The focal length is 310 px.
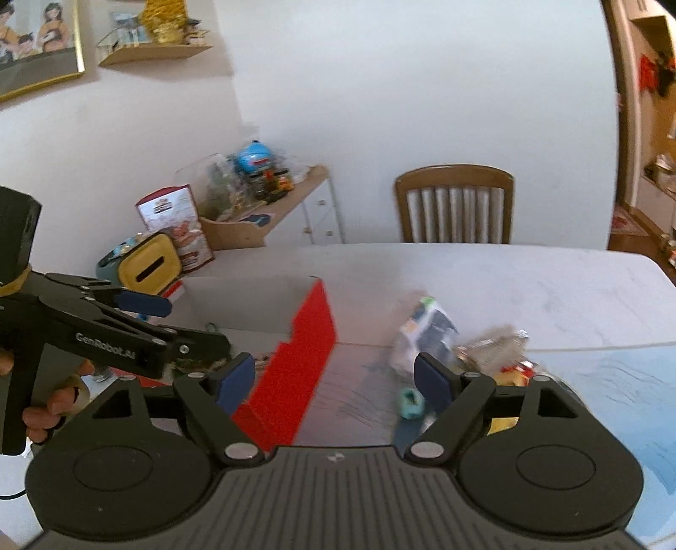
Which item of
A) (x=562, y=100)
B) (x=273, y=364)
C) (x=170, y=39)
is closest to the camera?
(x=273, y=364)

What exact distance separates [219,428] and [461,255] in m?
0.61

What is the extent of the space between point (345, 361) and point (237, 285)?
209 mm

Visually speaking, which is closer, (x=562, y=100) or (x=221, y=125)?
(x=562, y=100)

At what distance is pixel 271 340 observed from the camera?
50.8cm

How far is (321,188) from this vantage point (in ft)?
4.08

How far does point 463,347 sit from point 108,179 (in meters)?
0.96

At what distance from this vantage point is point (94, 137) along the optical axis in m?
0.64

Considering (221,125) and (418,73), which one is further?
(221,125)

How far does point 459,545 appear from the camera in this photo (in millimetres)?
33

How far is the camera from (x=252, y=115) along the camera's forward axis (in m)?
1.25

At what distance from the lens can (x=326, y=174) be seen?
129.7cm

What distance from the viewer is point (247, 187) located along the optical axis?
114.7cm

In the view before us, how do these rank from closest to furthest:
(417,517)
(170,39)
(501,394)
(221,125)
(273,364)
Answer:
(417,517) → (501,394) → (273,364) → (170,39) → (221,125)

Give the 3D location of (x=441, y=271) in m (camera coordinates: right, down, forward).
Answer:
(0.202, -0.025, 0.574)

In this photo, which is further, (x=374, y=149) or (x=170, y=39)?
(x=374, y=149)

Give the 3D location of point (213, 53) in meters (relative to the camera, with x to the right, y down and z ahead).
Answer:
(-0.516, -0.993, 1.024)

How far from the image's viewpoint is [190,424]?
71 mm

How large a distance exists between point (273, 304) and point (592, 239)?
56.39 inches

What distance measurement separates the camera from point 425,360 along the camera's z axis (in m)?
0.11

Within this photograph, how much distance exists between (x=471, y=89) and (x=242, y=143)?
3.244 feet

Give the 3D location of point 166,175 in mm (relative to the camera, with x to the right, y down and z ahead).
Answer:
(-563, -368, 916)

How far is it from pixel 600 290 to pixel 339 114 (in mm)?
1118
